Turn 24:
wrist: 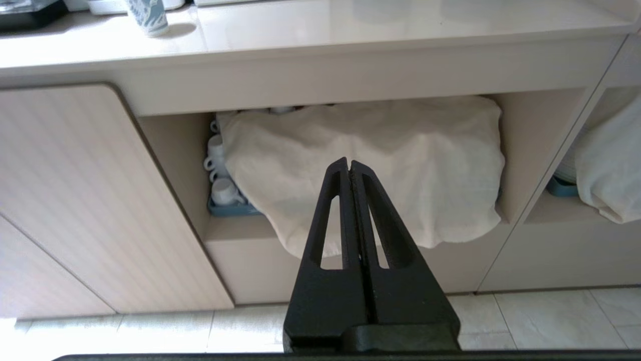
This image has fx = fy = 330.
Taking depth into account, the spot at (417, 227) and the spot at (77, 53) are 77.6 centimeters apart.
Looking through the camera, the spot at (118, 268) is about 90.3 centimeters away.
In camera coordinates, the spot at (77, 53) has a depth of 52.6 centimeters.
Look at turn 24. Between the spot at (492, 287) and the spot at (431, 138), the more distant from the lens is the spot at (492, 287).
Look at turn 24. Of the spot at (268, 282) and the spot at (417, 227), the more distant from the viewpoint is the spot at (268, 282).
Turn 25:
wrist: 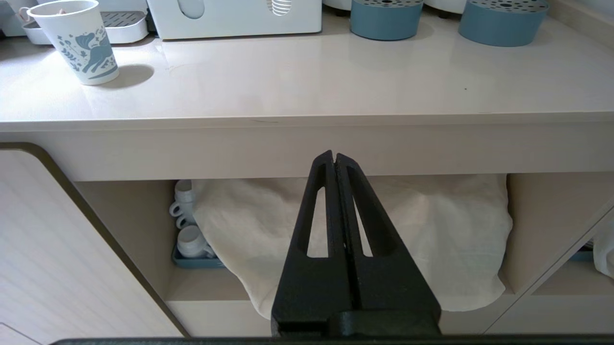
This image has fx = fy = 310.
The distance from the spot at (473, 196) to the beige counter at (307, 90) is 46.8 centimeters.
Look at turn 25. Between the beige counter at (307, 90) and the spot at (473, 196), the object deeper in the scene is the spot at (473, 196).
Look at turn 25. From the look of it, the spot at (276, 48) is 50.4 centimeters from the camera.
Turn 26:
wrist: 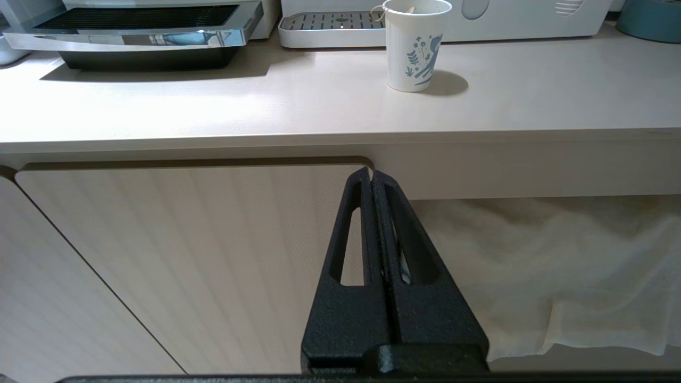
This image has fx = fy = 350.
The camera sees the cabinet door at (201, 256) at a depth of 48.1 centimeters.
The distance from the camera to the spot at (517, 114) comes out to 37.6 centimeters.
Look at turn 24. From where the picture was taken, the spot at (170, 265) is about 90.0 centimeters away.
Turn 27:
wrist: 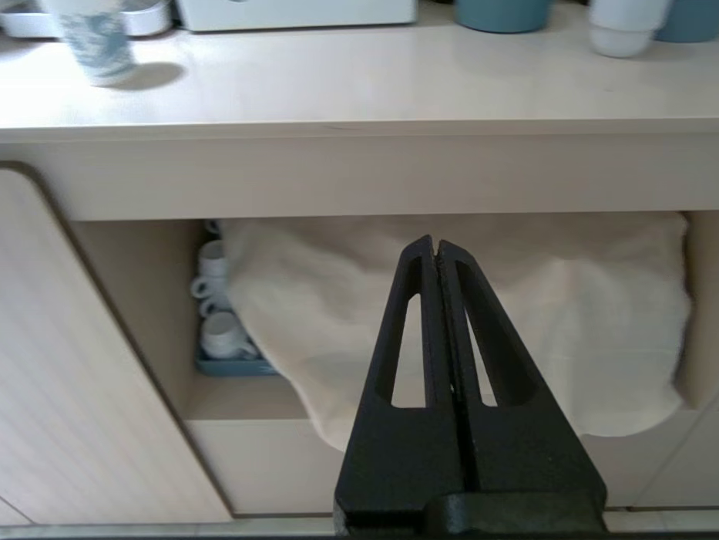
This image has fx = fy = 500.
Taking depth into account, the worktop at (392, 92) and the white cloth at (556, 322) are 42.5 centimeters apart.
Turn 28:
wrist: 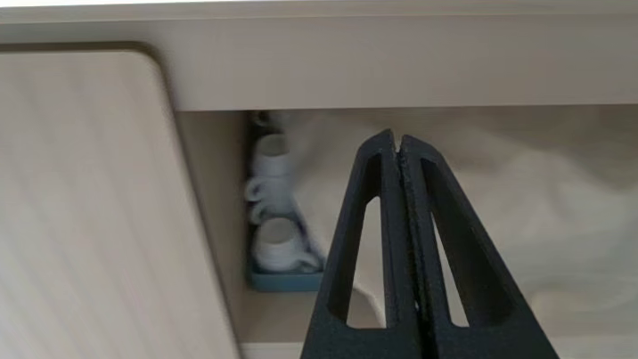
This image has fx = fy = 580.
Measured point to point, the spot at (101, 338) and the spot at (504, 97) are 57.1 centimeters apart.
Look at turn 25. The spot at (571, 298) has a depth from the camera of 71.2 centimeters.
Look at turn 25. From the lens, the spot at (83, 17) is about 36.8 centimeters away.
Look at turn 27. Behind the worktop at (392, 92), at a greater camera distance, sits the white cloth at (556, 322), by 23.7 centimeters.
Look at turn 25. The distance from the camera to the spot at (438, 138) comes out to 38.1 centimeters.
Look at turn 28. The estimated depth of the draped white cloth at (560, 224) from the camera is 72.6 centimeters.
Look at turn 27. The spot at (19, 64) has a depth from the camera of 57.2 centimeters.
